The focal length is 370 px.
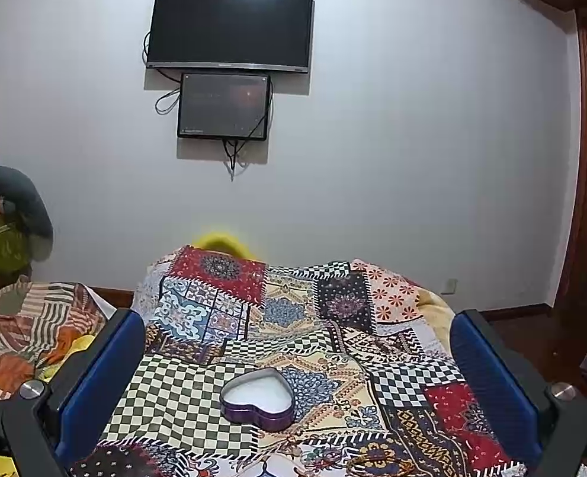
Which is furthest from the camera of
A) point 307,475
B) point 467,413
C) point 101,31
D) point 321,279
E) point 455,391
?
point 101,31

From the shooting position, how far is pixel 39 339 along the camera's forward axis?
33.79 inches

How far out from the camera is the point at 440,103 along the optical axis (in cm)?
165.4

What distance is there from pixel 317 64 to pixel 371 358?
4.487 feet

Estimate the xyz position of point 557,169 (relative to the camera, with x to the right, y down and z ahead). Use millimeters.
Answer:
(1664, -400, 1820)

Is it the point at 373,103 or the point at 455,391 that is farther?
the point at 373,103

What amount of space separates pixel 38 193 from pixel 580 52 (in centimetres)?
328.7

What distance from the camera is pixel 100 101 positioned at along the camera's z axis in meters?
1.482

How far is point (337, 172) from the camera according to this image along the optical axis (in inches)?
66.59

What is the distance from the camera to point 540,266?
1.981 metres

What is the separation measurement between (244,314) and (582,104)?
7.481 ft

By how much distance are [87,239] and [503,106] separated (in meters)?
2.336

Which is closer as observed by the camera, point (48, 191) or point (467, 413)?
point (467, 413)

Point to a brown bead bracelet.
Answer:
(382,467)

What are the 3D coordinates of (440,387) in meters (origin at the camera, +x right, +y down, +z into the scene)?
(0.239, 0.250, 0.530)

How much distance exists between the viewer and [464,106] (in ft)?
5.474

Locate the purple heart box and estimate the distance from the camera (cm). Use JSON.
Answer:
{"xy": [258, 399], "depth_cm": 46.3}

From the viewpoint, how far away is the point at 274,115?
159.4cm

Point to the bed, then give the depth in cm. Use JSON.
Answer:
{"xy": [445, 420], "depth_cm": 44.9}

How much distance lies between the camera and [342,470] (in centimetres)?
33.5
